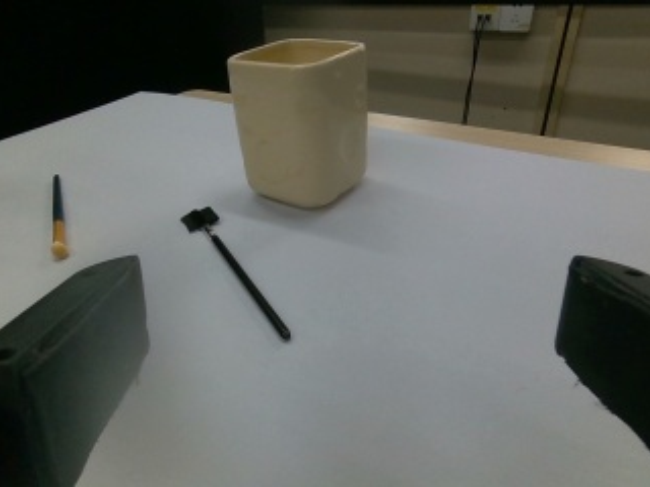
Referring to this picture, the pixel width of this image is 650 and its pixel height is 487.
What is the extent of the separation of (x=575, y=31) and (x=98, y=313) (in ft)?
5.009

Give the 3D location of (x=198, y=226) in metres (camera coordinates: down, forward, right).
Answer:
(-0.013, 0.332, -0.096)

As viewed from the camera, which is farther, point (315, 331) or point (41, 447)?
point (315, 331)

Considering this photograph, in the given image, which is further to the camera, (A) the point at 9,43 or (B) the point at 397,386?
(A) the point at 9,43

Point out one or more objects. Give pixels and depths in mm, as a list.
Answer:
- cream square cup [299, 120]: 298 mm

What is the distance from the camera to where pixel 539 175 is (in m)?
0.371

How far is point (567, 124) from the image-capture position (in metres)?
1.391

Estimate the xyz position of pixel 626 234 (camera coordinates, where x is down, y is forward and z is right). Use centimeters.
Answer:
(-0.6, 29.6, 19.9)

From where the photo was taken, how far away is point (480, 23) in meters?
1.341

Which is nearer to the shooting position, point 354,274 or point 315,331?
point 315,331

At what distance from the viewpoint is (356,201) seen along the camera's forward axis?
0.354 metres

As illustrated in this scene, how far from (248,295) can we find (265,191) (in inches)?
4.55

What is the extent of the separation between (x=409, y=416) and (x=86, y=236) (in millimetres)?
273

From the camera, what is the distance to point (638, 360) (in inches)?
2.73

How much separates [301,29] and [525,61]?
787 millimetres

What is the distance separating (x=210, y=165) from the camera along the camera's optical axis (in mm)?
429

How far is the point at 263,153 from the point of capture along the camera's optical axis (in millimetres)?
331

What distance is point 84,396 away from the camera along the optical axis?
6.9 centimetres
